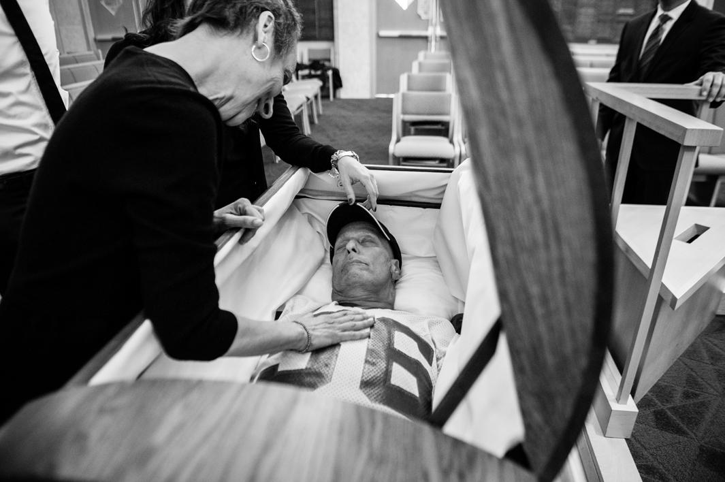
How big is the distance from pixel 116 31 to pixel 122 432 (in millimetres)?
9982

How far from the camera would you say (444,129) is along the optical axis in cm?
607

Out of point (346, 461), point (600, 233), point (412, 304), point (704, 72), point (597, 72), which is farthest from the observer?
point (597, 72)

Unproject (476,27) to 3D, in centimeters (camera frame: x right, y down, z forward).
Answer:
(6, -12, 25)

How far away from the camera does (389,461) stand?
0.93ft

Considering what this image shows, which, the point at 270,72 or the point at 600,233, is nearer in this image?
the point at 600,233

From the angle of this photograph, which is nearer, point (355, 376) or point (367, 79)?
point (355, 376)

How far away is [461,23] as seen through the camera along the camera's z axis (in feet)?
0.82

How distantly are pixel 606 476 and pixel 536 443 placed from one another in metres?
1.36

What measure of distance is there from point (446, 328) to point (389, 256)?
16.9 inches

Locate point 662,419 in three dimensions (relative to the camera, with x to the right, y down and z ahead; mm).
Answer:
(1177, 700, 1755)

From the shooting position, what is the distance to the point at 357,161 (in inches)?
73.7

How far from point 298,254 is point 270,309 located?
37 cm

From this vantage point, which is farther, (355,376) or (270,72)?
(355,376)

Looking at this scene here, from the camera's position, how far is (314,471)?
0.27 metres

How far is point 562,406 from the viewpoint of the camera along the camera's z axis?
0.26m

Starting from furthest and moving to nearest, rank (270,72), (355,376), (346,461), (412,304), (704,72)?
1. (704,72)
2. (412,304)
3. (355,376)
4. (270,72)
5. (346,461)

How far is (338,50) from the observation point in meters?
10.3

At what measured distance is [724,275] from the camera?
1863 mm

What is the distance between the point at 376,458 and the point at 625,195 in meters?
2.65

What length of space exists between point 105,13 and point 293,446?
988 cm

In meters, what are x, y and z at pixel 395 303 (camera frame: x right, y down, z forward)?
(0.14, 0.25, 1.82)

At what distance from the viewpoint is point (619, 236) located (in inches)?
67.0
